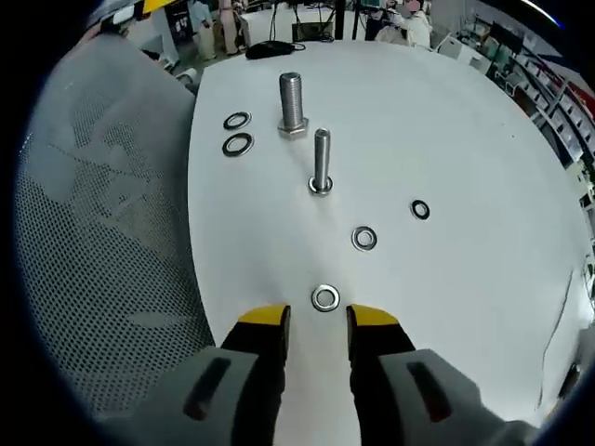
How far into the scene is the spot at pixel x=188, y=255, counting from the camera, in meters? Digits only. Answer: 0.161
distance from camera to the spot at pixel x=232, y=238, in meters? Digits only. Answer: 0.145
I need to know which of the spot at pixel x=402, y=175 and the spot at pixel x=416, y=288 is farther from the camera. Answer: spot at pixel x=402, y=175
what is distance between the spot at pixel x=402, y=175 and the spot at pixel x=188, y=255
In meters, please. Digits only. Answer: 0.220
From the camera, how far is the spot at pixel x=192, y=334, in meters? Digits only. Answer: 0.118
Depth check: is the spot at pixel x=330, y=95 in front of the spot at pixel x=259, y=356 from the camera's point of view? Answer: no
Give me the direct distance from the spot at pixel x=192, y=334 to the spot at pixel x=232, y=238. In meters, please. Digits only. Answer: 0.091
